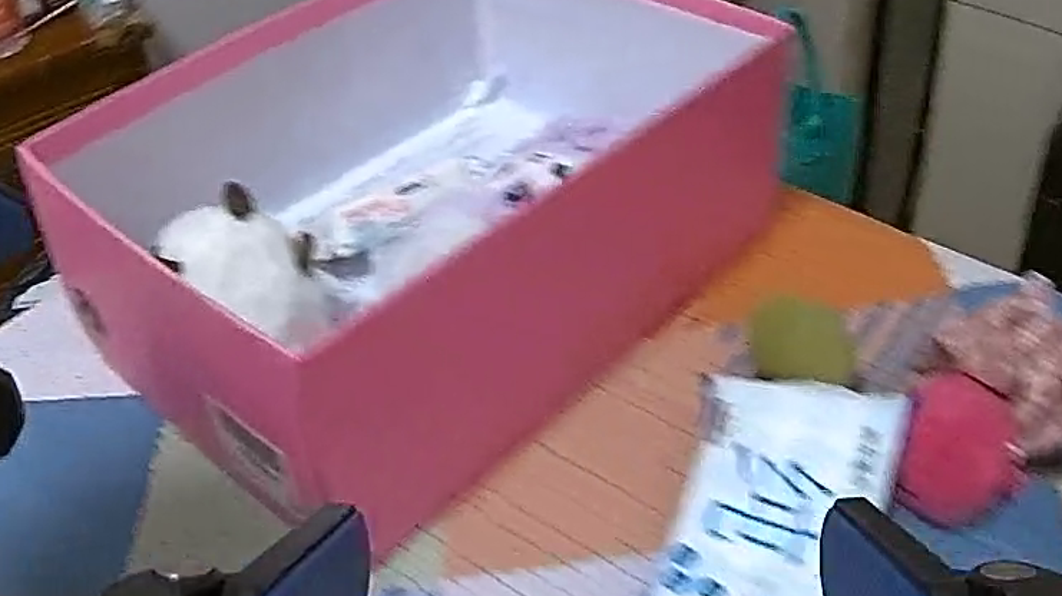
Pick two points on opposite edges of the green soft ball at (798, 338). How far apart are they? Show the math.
True size ~ 4.5 cm
Opposite edges: (744, 335), (856, 343)
Apparent size = sqrt((856 - 744)**2 + (343 - 335)**2) = 112 px
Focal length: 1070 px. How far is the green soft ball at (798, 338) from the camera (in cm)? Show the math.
Distance = focal length * true size / apparent size = 1070 * 4.5 / 112 = 43.0 cm
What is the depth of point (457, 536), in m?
0.384
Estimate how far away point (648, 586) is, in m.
0.366
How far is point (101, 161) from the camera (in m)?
0.435
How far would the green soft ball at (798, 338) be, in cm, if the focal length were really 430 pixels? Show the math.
Distance = focal length * true size / apparent size = 430 * 4.5 / 112 = 17.3 cm
